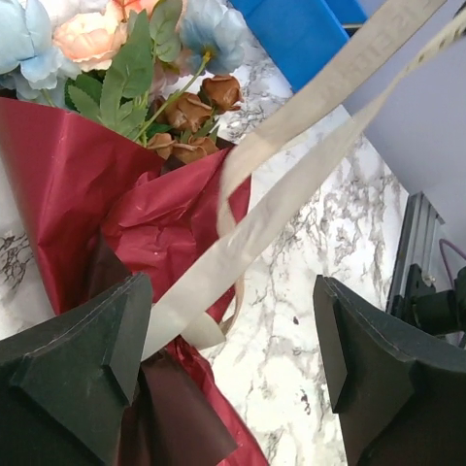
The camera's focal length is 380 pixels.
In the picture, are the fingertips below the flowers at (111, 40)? Yes.
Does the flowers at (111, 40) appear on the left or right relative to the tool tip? I'd say left.
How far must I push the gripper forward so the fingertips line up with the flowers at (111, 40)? 199mm or so.
